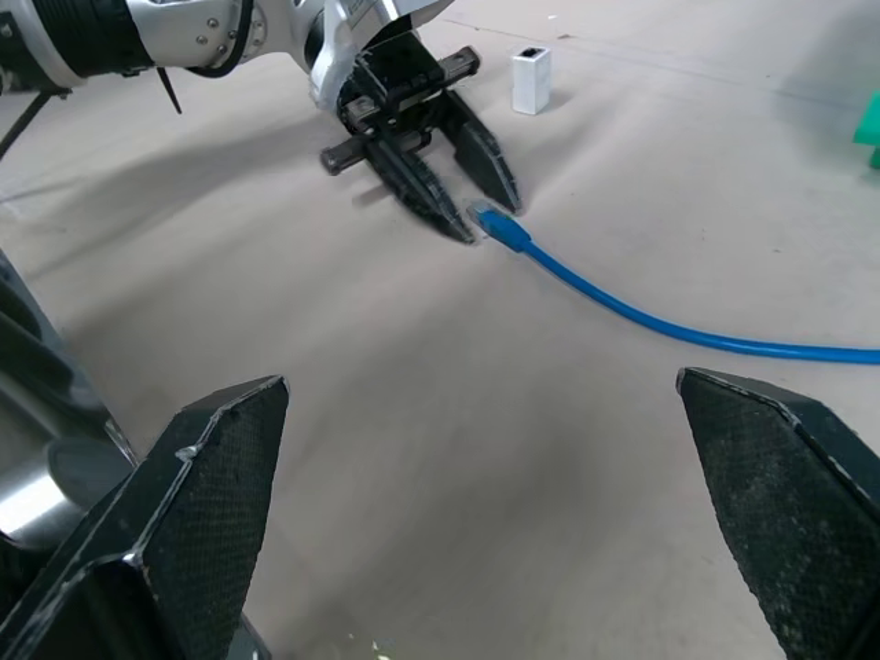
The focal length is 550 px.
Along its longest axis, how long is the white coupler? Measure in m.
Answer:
I'd put the white coupler at 0.042 meters.
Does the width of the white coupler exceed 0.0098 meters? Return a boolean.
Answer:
True
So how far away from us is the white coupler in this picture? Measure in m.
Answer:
About 0.320 meters.
